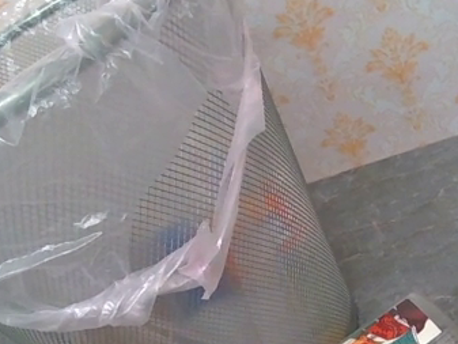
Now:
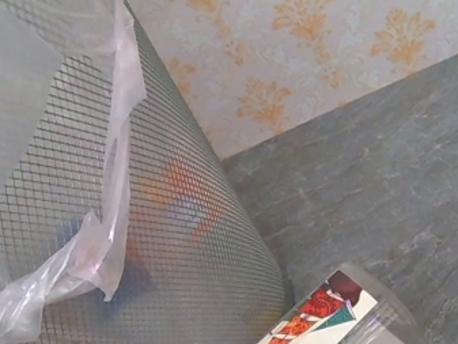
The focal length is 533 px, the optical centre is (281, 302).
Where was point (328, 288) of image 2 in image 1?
[395, 314]
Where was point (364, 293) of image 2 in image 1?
[430, 321]
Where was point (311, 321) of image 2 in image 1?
[377, 342]
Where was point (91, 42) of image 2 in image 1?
[225, 80]
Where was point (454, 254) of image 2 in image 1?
out of view
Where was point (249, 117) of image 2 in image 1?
[332, 148]
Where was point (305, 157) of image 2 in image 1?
[381, 190]
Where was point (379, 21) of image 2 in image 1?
out of view
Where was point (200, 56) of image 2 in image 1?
[295, 89]
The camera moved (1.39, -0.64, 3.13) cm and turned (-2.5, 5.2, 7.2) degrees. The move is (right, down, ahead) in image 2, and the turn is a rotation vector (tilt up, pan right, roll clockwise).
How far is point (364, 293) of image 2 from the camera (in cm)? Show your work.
Same point in image 1: (430, 321)
Lens distortion: small
With the camera's turn undone = (430, 321) rotated by (2.5, -5.2, -7.2) degrees = (379, 282)
Disparity in x = 379 − 364 = 15 px
Pixels from centre = 379 − 281 = 98 px
Depth = (focal length × move right − pixels from centre × move ahead) / disparity = (533 × 1.39 − 98 × 3.13) / 15 = (740.87 − 306.74) / 15 = 434.13 / 15 = 28.9 cm
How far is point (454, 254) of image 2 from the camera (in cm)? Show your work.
Same point in image 1: out of view, so can't triangulate
Depth ≈ 36.2 cm
